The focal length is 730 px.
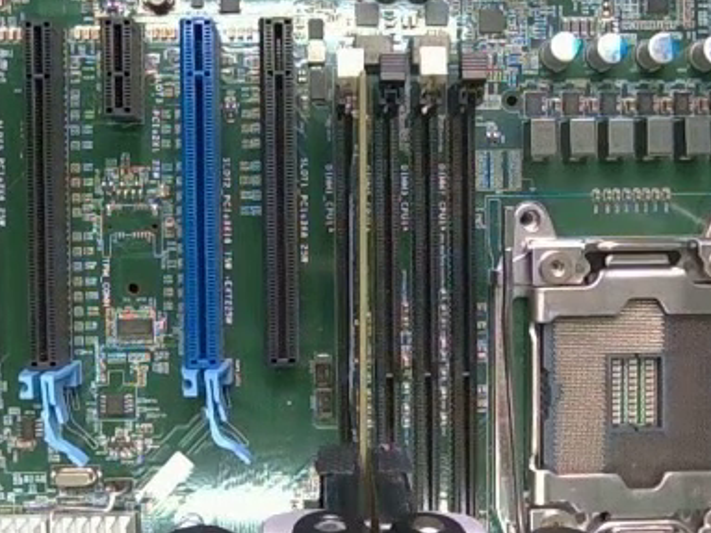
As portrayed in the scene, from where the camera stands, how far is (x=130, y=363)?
0.195 meters

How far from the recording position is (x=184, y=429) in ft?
0.647

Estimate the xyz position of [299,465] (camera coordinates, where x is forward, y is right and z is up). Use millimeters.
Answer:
(200, -15, -53)

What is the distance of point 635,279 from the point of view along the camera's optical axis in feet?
0.649

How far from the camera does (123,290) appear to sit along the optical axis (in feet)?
0.635

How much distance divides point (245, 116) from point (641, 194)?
0.358 ft

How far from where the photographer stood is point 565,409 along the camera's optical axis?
20.1 centimetres

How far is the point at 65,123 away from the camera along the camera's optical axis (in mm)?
189

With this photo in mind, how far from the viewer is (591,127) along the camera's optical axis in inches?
7.65

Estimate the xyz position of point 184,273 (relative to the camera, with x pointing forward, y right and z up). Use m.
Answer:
(0.188, -0.044, -0.002)

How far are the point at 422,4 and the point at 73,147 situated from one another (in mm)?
101

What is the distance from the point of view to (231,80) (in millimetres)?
192

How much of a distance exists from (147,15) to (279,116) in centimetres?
4.5

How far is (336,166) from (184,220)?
1.67 inches
